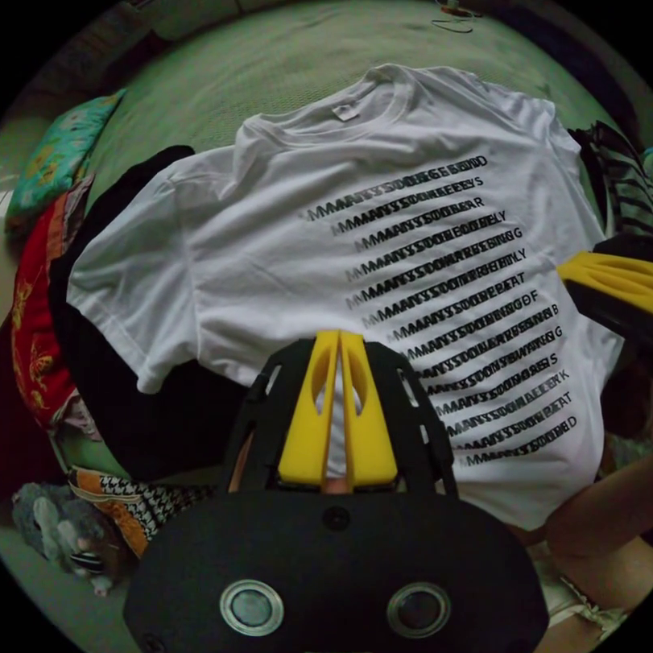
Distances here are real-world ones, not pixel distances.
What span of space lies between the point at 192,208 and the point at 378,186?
211 millimetres

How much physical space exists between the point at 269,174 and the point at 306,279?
143 millimetres

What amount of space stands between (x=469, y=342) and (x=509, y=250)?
5.15 inches

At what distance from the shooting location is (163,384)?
211 mm

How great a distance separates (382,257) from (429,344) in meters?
0.110

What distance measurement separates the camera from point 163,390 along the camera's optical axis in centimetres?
21.3

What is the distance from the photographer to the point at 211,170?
8.00 inches

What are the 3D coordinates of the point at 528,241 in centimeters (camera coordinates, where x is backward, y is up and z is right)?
(-20.8, 11.6, 25.5)

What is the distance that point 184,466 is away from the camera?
242mm

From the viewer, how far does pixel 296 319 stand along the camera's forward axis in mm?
244

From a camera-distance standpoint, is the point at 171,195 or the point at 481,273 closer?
the point at 171,195

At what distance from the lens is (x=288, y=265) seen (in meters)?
0.247

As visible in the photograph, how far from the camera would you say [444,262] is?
0.764 feet

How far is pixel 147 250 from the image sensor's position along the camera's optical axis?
20.0 centimetres

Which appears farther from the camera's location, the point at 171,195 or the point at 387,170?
the point at 387,170

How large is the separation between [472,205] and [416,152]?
0.096 meters

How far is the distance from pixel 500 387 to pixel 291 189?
1.120 ft

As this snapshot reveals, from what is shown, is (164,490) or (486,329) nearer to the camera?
(486,329)

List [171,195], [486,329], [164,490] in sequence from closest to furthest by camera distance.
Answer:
[171,195] < [486,329] < [164,490]

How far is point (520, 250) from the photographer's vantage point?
0.212 m

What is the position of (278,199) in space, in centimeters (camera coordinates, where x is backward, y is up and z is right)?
(-24.3, 15.0, -5.8)

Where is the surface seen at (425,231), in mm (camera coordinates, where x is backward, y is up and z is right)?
(-235, 111, 112)

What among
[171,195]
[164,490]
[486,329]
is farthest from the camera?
[164,490]
